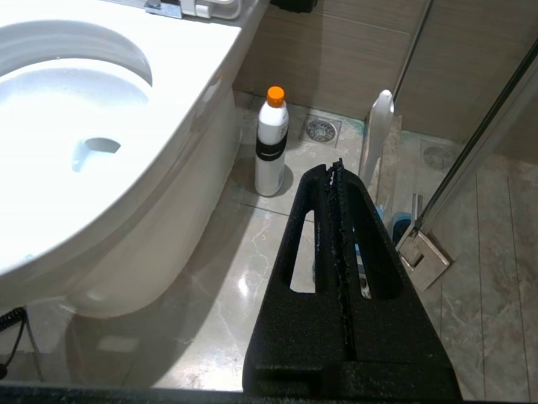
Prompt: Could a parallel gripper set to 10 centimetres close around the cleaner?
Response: yes

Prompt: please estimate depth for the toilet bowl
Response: approx. 57.7 centimetres

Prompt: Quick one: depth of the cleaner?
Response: approx. 76.9 centimetres

